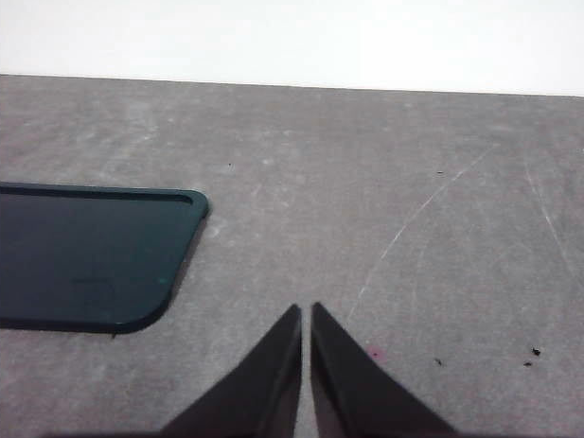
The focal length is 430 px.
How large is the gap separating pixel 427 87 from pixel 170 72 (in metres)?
0.412

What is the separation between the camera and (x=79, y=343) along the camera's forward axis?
25.8 centimetres

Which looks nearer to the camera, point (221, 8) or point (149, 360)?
point (149, 360)

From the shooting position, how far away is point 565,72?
65.3 centimetres

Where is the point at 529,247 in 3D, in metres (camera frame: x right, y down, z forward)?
(0.194, 0.023, 0.346)

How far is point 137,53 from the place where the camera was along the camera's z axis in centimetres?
67.9

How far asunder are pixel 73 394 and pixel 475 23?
67.2 cm

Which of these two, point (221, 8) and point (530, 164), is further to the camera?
point (221, 8)

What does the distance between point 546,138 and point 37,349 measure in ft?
1.900

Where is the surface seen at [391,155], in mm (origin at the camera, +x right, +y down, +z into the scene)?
(114, -73, 488)

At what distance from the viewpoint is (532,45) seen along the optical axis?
0.636 meters

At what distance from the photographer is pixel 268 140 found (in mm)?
517

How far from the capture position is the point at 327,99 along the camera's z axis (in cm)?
64.5

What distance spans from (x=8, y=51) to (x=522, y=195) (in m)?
0.770

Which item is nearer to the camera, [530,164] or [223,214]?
[223,214]

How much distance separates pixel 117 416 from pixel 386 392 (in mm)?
192

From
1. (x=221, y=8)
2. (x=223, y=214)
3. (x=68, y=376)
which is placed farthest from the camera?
(x=221, y=8)

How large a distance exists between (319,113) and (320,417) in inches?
20.92

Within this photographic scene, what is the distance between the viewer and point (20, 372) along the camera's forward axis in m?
0.241

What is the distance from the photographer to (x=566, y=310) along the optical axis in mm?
286

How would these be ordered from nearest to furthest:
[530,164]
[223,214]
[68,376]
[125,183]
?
[68,376] < [223,214] < [125,183] < [530,164]

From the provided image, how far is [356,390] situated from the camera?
0.077 m

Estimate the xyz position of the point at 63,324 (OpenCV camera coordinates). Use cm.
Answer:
(-13.8, 6.4, 26.5)
